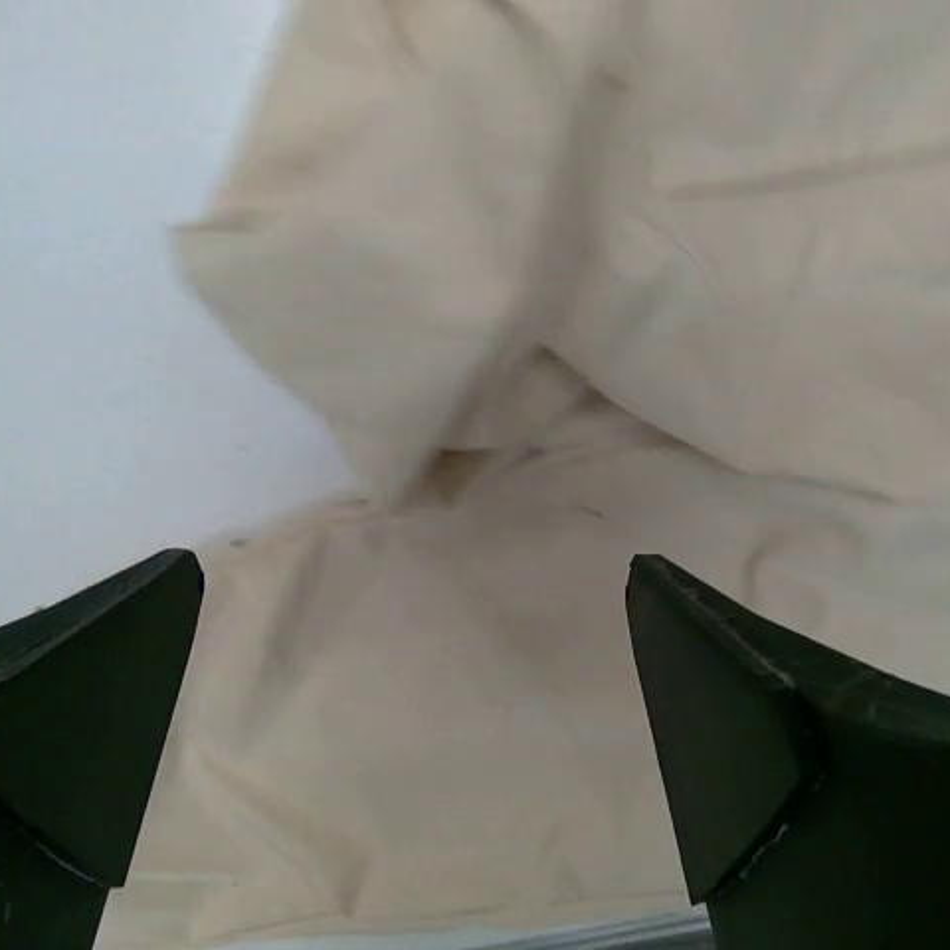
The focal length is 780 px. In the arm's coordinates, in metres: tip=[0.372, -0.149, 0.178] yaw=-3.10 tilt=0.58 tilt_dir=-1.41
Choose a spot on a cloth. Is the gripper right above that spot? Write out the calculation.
Cloth: at (699, 282)
Where the gripper would land: (457, 406)
Gap right in the image ≈ 0.086 m
Gap up in the image ≈ 0.044 m
Image right, in the arm's axes = (cos(yaw), sin(yaw)) = (cos(-3.10), sin(-3.10)) = (-0.999, -0.042)
Image up, in the arm's axes = (-sin(yaw), cos(yaw)) = (0.042, -0.999)
Move = gap right · image right + gap up · image up = 0.086 · (-0.999, -0.042) + 0.044 · (0.042, -0.999) = (-0.084, -0.048) m
Target = tip + move = (0.372, -0.149) + (-0.084, -0.048) = (0.288, -0.197) m
Distance to move = √((-0.084)² + (-0.048)²) = 0.097 m
Lined up (within 0.02 m)? 0.097 ≥ 0.02, so no
